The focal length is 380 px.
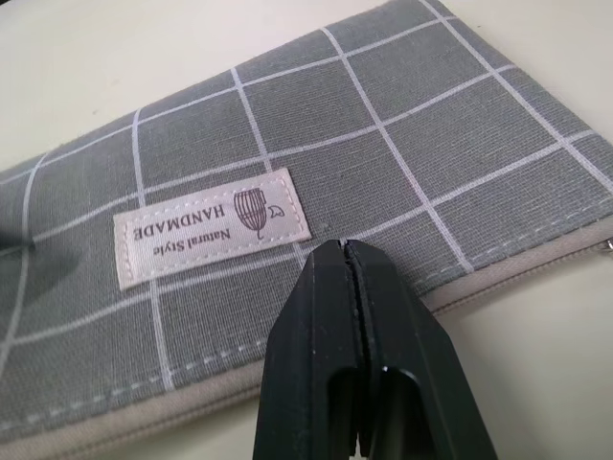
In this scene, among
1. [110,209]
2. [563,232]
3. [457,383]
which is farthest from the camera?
[110,209]

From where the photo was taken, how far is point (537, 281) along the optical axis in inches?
3.57

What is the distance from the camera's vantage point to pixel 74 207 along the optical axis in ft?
0.41

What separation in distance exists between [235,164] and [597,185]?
0.322 feet

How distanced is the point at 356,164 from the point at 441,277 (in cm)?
4.2

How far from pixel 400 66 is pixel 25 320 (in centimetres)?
14.2

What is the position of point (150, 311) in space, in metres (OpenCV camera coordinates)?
(-0.040, 0.022, 0.099)

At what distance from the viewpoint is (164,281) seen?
0.339 feet

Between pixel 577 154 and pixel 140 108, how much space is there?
0.485ft

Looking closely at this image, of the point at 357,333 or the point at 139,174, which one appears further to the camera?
the point at 139,174

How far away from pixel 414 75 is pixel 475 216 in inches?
2.27

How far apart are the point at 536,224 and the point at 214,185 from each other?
0.09m

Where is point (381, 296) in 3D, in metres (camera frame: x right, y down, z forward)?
(0.015, 0.012, 0.070)

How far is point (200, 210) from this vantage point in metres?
0.11

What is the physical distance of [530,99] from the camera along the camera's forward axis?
0.364ft

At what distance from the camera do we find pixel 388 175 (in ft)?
0.36

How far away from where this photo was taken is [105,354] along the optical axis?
95mm

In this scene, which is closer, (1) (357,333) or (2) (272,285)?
(1) (357,333)

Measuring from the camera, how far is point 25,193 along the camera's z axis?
0.450ft

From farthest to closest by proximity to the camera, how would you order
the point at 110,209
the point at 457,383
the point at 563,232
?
the point at 110,209, the point at 563,232, the point at 457,383

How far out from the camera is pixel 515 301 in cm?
9.1

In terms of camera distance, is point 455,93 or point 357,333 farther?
point 455,93

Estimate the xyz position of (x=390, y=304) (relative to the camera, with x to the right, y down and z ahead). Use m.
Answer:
(0.016, 0.013, 0.068)
